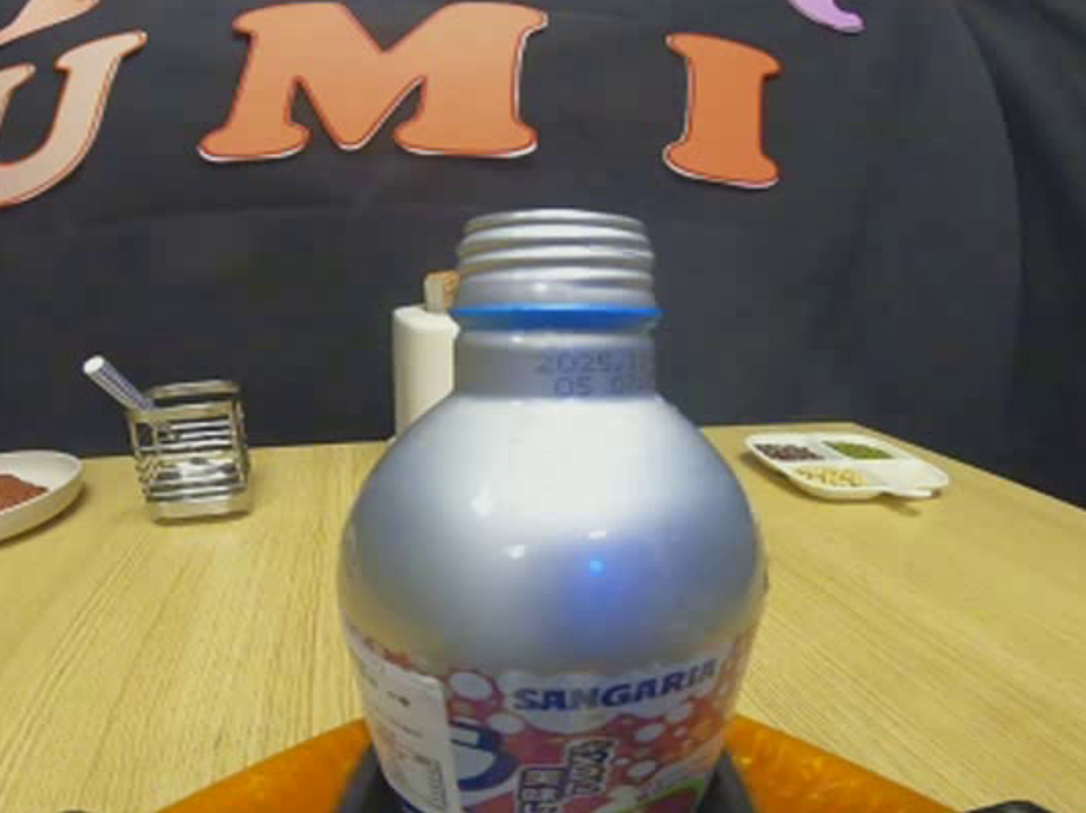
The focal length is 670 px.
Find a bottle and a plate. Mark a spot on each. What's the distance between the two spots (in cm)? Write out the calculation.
Bottle: at (550, 551), depth: about 8.1 cm
Plate: at (51, 470), depth: about 42.8 cm
Difference in the image plane: about 37.3 cm
Depth difference = 42.8 - 8.1 = 34.7 cm
Straight-line distance = sqrt(difference in the image plane^2 + depth difference^2) = sqrt(37.3^2 + 34.7^2) = 50.9 cm
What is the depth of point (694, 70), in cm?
54.0
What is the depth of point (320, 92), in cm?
48.7
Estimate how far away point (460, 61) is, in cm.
49.9
